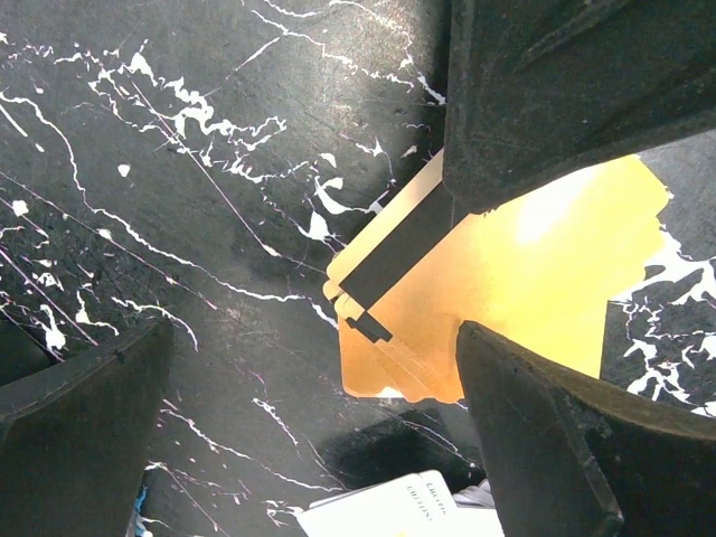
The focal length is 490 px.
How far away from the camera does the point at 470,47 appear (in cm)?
8.6

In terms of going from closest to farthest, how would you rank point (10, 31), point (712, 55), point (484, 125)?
point (712, 55) < point (484, 125) < point (10, 31)

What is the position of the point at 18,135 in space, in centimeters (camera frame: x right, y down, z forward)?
(-12.6, -4.9, 16.9)

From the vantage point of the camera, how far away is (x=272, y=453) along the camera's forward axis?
205 mm

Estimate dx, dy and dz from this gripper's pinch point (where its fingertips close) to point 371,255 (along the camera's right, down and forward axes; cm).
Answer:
(1.9, -2.3, 0.5)

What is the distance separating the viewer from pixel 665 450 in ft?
0.21

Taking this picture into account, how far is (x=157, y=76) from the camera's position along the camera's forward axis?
15.9 centimetres

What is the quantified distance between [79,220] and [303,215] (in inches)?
3.47

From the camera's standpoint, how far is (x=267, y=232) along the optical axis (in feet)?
0.57

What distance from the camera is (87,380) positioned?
9.1 centimetres

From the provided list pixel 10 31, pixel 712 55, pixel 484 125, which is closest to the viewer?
pixel 712 55

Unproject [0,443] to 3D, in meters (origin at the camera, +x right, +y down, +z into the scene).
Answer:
(-0.052, 0.026, 0.066)

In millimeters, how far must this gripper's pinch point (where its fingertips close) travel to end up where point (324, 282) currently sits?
33

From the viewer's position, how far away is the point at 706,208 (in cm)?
16.0

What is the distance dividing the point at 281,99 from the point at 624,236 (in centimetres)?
11.3

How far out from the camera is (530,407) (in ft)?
0.33

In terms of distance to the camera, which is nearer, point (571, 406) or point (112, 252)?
point (571, 406)

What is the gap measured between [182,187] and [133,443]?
92 mm

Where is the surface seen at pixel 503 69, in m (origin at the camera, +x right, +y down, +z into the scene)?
(0.025, -0.035, 0.086)

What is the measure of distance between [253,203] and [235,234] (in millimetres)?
14

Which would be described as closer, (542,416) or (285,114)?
(542,416)

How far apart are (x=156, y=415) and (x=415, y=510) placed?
0.10m

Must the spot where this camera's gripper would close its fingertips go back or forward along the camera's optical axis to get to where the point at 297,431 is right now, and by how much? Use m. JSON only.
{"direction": "forward", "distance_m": 0.051}

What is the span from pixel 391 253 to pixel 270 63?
0.240ft

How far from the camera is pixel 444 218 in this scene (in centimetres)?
14.8

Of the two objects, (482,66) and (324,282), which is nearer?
(482,66)

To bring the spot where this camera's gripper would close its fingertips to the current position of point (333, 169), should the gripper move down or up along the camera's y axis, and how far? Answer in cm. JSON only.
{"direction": "up", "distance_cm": 5.3}
